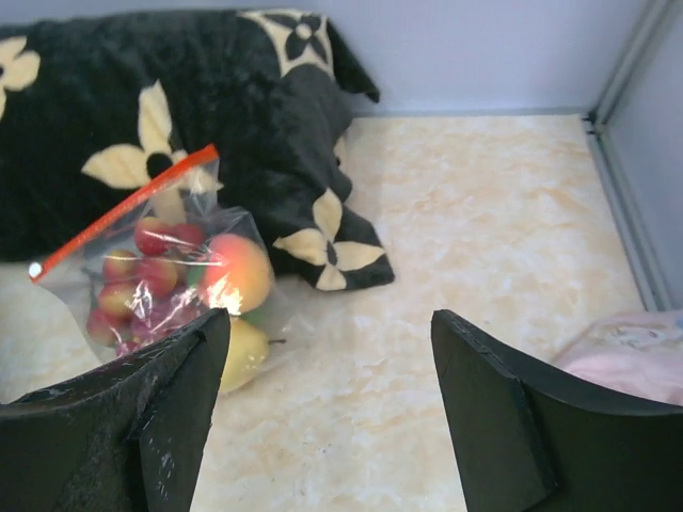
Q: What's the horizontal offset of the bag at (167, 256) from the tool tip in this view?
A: 16.3 cm left
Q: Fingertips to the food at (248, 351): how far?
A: around 28.2 cm
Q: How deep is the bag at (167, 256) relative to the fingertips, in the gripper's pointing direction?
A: around 18.0 cm
